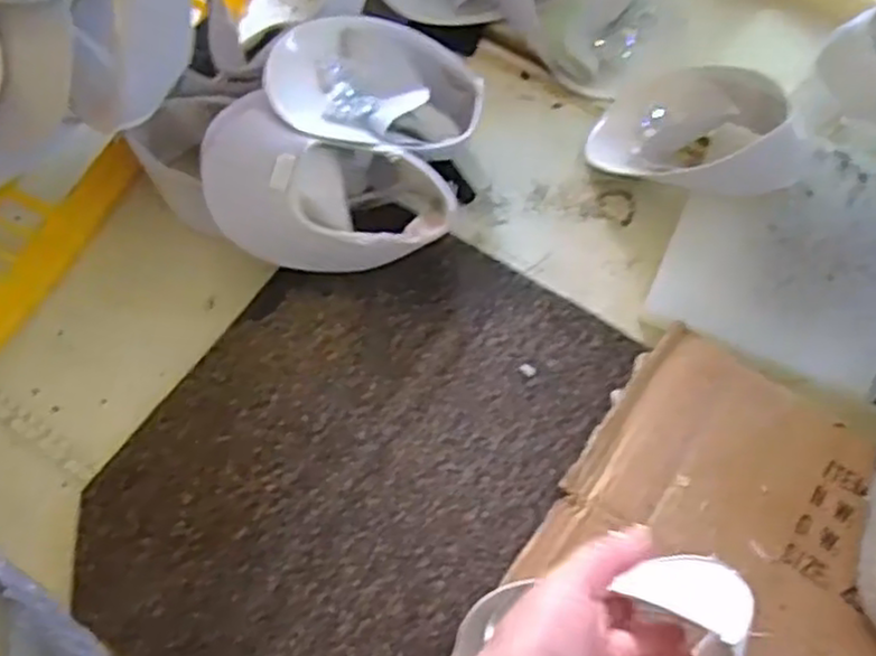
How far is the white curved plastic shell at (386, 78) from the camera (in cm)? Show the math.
Edges: (264, 66), (483, 103)
Actual span ≈ 16.3 cm
Span in the image = √((483 − 264)² + (103 − 66)²) = 222 px
Focal length ≈ 790 px
Distance from the camera = focal length × actual span ÷ span in the image = 790 × 16.3 ÷ 222 = 58.0 cm
